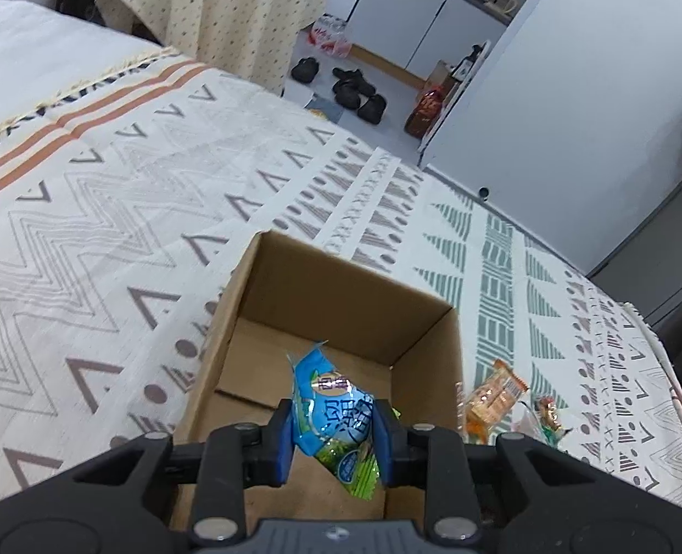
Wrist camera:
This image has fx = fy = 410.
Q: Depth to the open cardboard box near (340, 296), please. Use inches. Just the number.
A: 11.6
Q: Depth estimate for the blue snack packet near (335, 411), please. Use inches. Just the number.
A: 5.2
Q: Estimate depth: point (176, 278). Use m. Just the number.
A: 0.331
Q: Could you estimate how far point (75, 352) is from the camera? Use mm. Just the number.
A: 249
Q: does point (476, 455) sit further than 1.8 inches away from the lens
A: Yes
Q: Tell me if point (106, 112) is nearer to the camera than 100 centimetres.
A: Yes
